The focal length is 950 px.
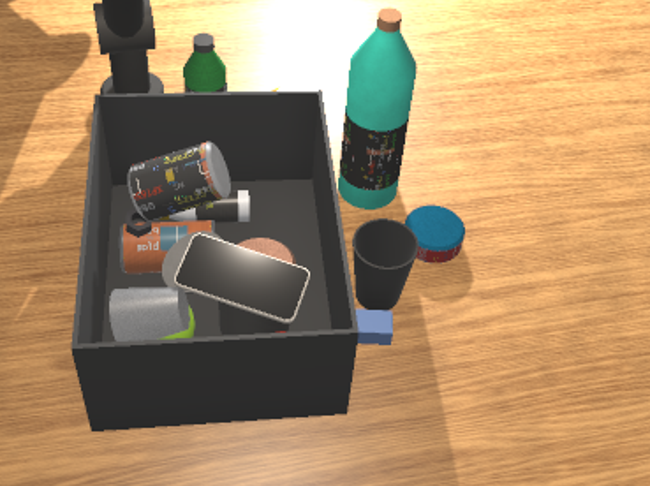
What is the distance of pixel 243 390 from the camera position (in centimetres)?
108.4

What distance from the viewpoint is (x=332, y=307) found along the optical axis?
121.3cm

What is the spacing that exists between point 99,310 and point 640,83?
988 mm

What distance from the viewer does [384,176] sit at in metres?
1.325

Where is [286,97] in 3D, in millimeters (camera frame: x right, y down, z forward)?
(-52, -197, 1274)

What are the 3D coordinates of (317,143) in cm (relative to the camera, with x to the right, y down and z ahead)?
(-1.0, -13.7, 130.2)

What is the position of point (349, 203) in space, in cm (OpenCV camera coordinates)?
(3.6, -5.8, 137.5)

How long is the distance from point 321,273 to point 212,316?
0.160 meters

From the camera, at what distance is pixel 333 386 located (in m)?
1.099

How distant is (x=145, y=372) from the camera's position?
1036 mm

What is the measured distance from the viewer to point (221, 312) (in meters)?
1.177

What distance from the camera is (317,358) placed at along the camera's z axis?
1.051 meters

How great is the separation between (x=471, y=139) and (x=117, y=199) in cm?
55.1

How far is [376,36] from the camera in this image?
1.179m

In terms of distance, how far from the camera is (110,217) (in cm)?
132.6
